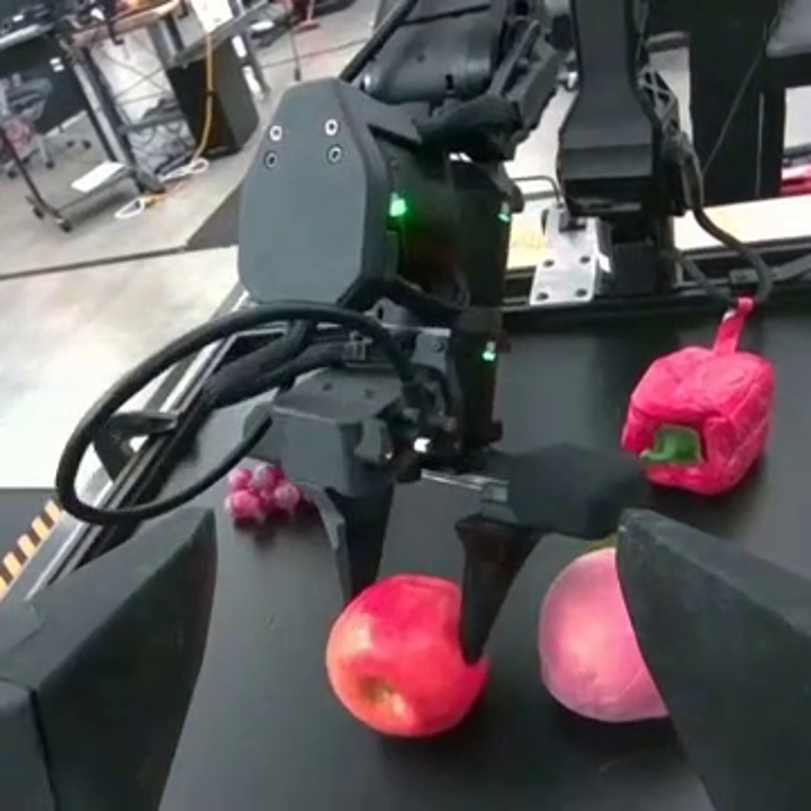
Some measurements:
How far off are the gripper fingertips from the red apple at column 404, row 679 in centimeters? ~24.5 cm
